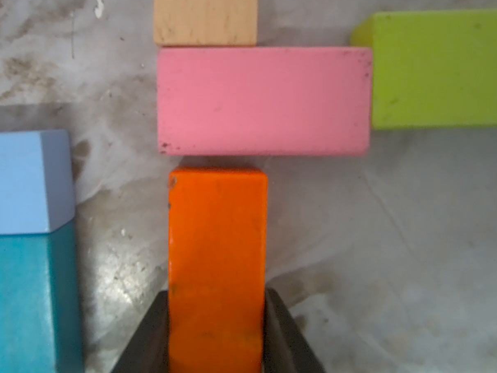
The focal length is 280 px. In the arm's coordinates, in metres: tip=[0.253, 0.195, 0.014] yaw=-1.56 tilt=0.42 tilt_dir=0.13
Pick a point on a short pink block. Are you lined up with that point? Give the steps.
Short pink block: pixel (265, 100)
Spot straight below the gripper: (219, 305)
Gap right in the image ≈ 0.014 m
Gap up in the image ≈ 0.064 m
Image right, in the arm's axes = (cos(yaw), sin(yaw)) = (cos(-1.56), sin(-1.56)) = (0.011, -1.000)
Image up, in the arm's axes = (-sin(yaw), cos(yaw)) = (1.000, 0.011)
Move = gap right * image right + gap up * image up = 0.014 * (0.011, -1.000) + 0.064 * (1.000, 0.011) = (0.064, -0.013) m
Target = tip + move = (0.253, 0.195) + (0.064, -0.013) = (0.317, 0.182) m
Length of the move = sqrt(0.064^2 + (-0.013)^2) = 0.065 m
Lined up (within 0.02 m)? 0.065 >= 0.02, so no
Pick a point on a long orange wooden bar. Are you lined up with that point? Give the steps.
Long orange wooden bar: pixel (218, 236)
Spot straight below the gripper: (219, 305)
Gap right in the image ≈ 0.000 m
Gap up in the image ≈ 0.027 m
Image right, in the arm's axes = (cos(yaw), sin(yaw)) = (cos(-1.56), sin(-1.56)) = (0.011, -1.000)
Image up, in the arm's axes = (-sin(yaw), cos(yaw)) = (1.000, 0.011)
Move = gap right * image right + gap up * image up = 0.000 * (0.011, -1.000) + 0.027 * (1.000, 0.011) = (0.027, 0.000) m
Target = tip + move = (0.253, 0.195) + (0.027, 0.000) = (0.280, 0.195) m
Length of the move = sqrt(0.027^2 + 0.000^2) = 0.027 m
Lined up (within 0.02 m)? 0.027 >= 0.02, so no
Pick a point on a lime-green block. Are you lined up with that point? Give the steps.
Lime-green block: pixel (483, 69)
Spot straight below the gripper: (219, 305)
Gap right in the image ≈ 0.074 m
Gap up in the image ≈ 0.071 m
Image right, in the arm's axes = (cos(yaw), sin(yaw)) = (cos(-1.56), sin(-1.56)) = (0.011, -1.000)
Image up, in the arm's axes = (-sin(yaw), cos(yaw)) = (1.000, 0.011)
Move = gap right * image right + gap up * image up = 0.074 * (0.011, -1.000) + 0.071 * (1.000, 0.011) = (0.072, -0.073) m
Target = tip + move = (0.253, 0.195) + (0.072, -0.073) = (0.325, 0.122) m
Length of the move = sqrt(0.072^2 + (-0.073)^2) = 0.103 m
Lined up (within 0.02 m)? 0.103 >= 0.02, so no
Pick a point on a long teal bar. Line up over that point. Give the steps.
Long teal bar: pixel (20, 312)
Spot straight below the gripper: (219, 305)
Gap right in the image ≈ -0.059 m
Gap up in the image ≈ 0.004 m
Image right, in the arm's axes = (cos(yaw), sin(yaw)) = (cos(-1.56), sin(-1.56)) = (0.011, -1.000)
Image up, in the arm's axes = (-sin(yaw), cos(yaw)) = (1.000, 0.011)
Move = gap right * image right + gap up * image up = -0.059 * (0.011, -1.000) + 0.004 * (1.000, 0.011) = (0.003, 0.059) m
Target = tip + move = (0.253, 0.195) + (0.003, 0.059) = (0.256, 0.254) m
Length of the move = sqrt(0.003^2 + 0.059^2) = 0.059 m
Lined up already (within 0.02 m)? 0.059 >= 0.02, so no
